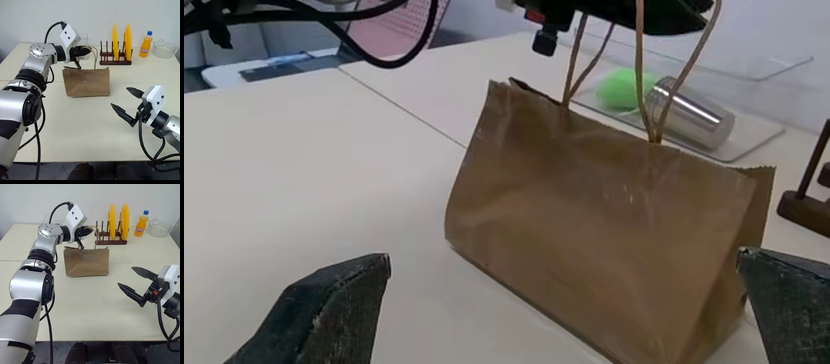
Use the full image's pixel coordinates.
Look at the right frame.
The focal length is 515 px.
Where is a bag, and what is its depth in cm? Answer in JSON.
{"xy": [602, 222], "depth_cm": 30.1}
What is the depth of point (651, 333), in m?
0.283
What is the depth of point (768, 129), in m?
0.620
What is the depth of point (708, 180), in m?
0.261
